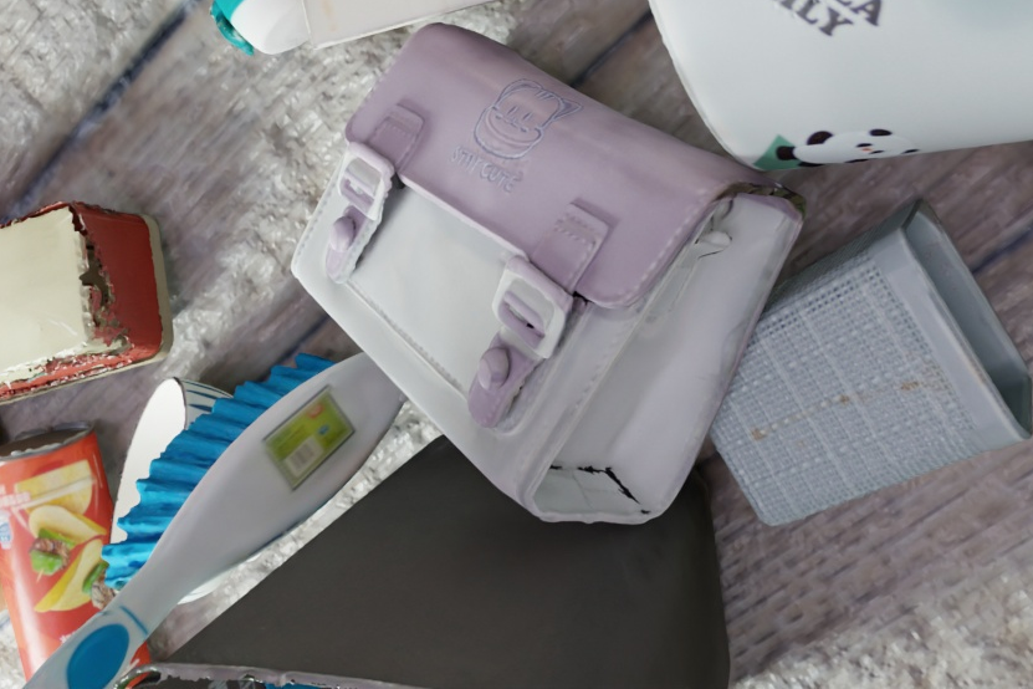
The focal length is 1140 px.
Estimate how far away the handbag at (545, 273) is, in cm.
47.2
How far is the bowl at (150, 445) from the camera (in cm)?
60.4
